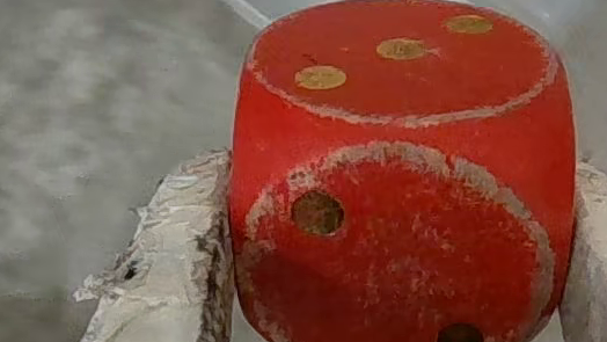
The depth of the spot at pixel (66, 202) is 66.0 cm.
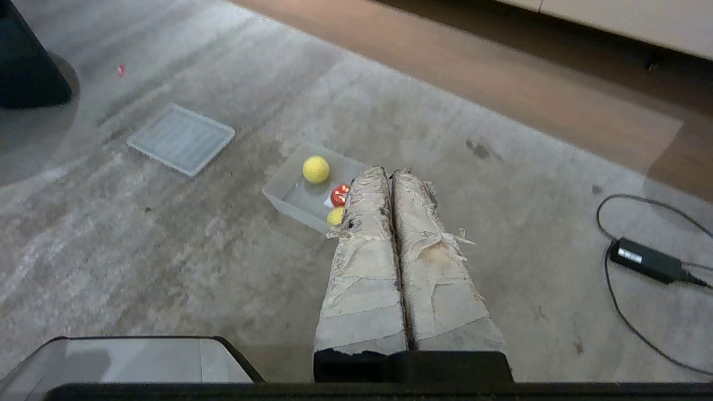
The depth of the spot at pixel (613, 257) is 74.0 cm.
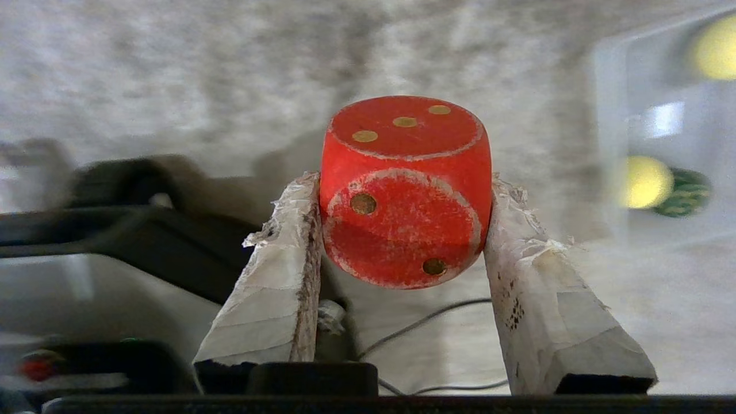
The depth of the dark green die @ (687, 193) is 45.1 cm.
